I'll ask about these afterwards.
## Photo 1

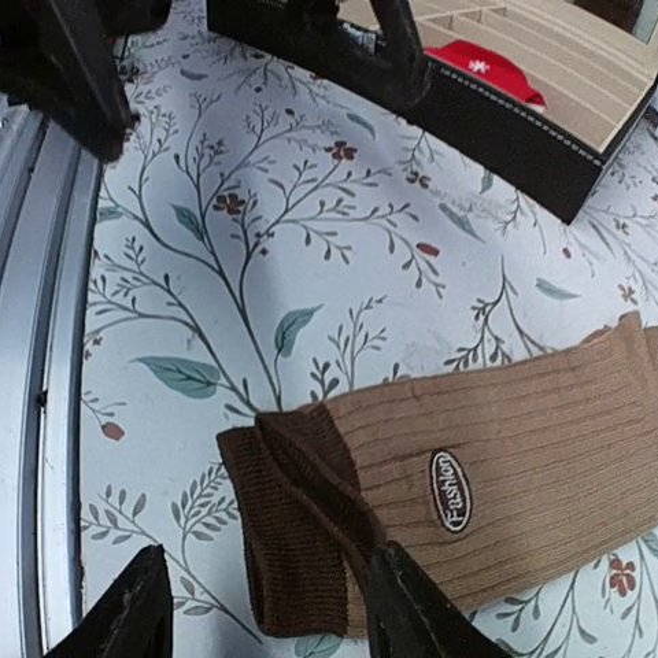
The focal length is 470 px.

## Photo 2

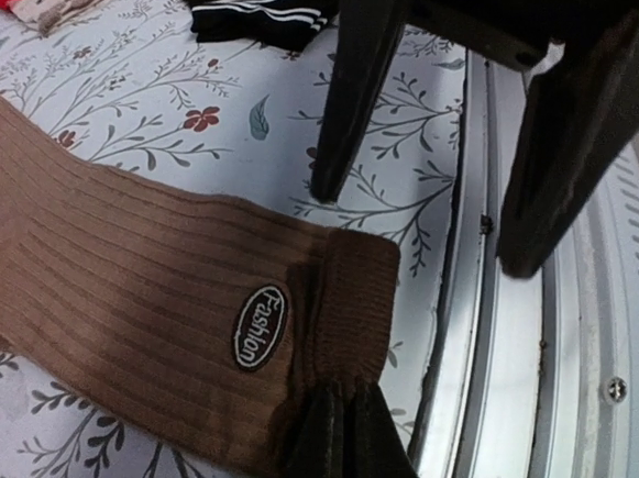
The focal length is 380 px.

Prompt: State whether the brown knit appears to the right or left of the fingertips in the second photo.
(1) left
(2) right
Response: (1) left

